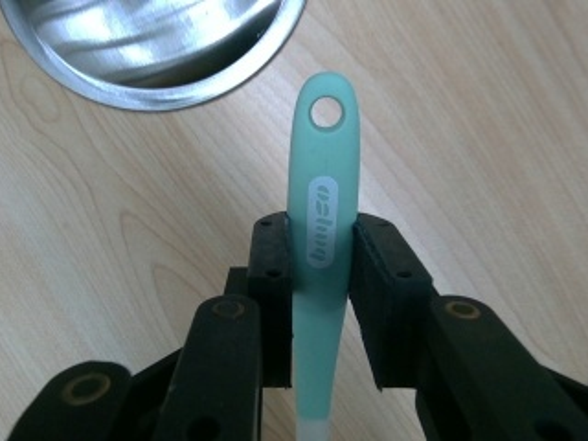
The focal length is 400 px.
Input: Compute the depth of the spot at [129, 276] in camera coordinates. Give it in millimetres.
Output: 184
Input: Compute the depth of the spot at [316, 204] in camera coordinates. Give it in millimetres.
Output: 96
Input: Compute the depth of the teal spatula seen at [320, 221] in camera coordinates. Give it in millimetres.
Output: 98
Input: Compute the depth of the spot at [283, 377] in camera coordinates. Give it in millimetres.
Output: 80
Input: Compute the depth of the spot at [539, 346] in camera coordinates. Give it in millimetres.
Output: 189
Input: Compute the depth of the spot at [33, 65] in camera coordinates. Give it in millimetres.
Output: 181
Input: Depth ordering question: the spot at [471, 234] in front of the spot at [327, 204] relative to the camera?
Output: no
